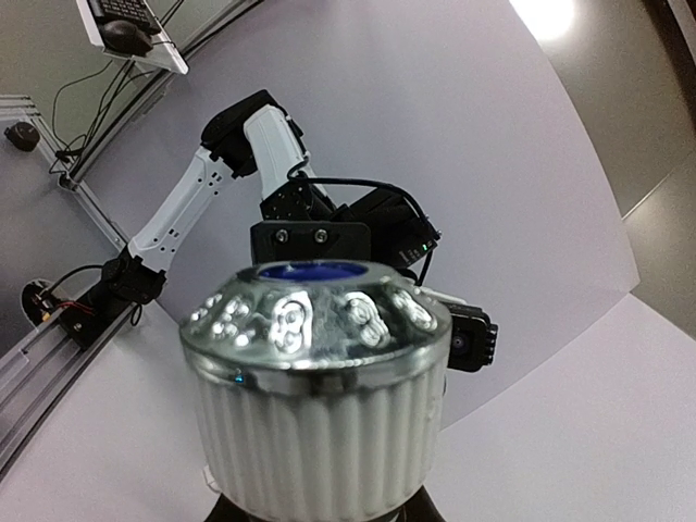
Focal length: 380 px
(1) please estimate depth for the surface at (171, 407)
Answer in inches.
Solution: ~23.2 inches.
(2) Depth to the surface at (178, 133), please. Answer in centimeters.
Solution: ~65.4 centimeters.
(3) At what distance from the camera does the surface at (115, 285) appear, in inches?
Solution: ~20.0 inches.
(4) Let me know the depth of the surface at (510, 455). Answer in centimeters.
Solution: ~75.4 centimeters.
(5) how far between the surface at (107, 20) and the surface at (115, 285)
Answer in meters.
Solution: ~0.429 meters.
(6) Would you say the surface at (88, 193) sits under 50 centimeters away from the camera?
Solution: No.
